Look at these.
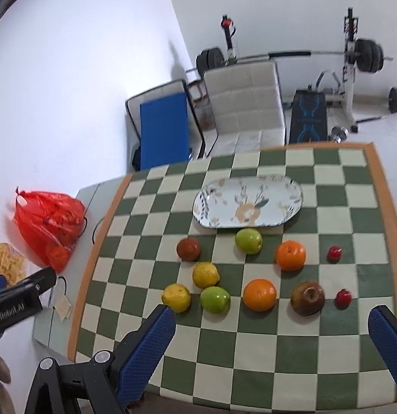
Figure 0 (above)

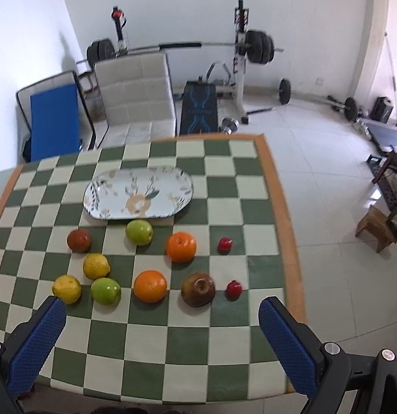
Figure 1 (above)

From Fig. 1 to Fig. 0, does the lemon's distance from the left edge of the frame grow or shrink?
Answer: grow
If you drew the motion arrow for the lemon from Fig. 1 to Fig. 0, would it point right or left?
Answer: right
